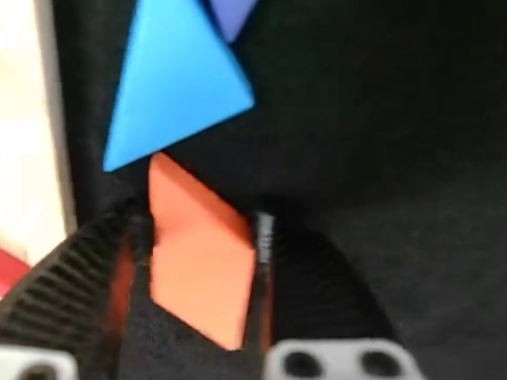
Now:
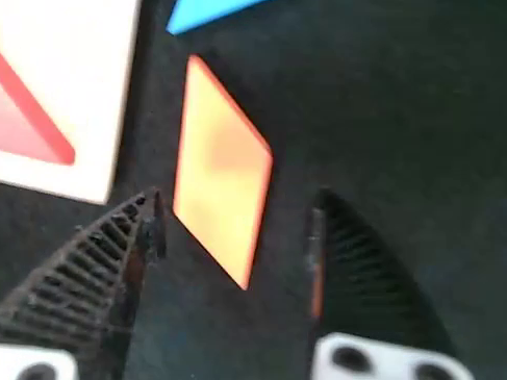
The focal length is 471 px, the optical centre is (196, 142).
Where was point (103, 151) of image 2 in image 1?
hidden
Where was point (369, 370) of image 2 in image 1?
on the gripper
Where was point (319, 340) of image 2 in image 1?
on the gripper
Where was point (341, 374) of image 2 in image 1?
on the gripper
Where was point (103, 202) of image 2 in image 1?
hidden
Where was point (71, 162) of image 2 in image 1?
hidden
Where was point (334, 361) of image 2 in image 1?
on the gripper
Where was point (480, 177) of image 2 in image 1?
out of view
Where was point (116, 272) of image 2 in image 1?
on the gripper
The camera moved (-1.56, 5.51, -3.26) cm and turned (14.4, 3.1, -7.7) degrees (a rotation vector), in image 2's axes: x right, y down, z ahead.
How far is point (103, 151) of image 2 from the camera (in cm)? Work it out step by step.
In image 1: hidden, so can't triangulate
Estimated depth ≈ 14.0 cm
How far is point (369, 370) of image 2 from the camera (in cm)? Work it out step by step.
In image 1: it moves with the camera, so can't triangulate
Estimated depth ≈ 7.4 cm
